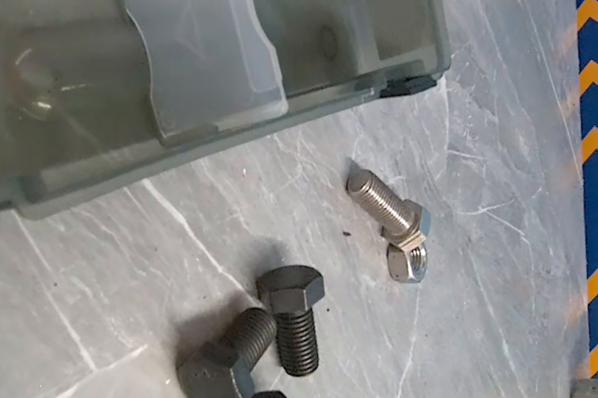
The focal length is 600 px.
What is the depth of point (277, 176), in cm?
26.1
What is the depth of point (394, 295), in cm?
33.4
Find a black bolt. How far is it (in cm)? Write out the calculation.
Pixel: (292, 286)
Endpoints: (283, 266), (317, 368)
Apparent span = √((317 - 283)² + (368 - 266)²) = 108 px
Real span ≈ 4.3 cm
Distance from the camera = focal length · real span / apparent span = 600 · 4.3 / 108 = 23.9 cm
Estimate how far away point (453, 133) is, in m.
0.41
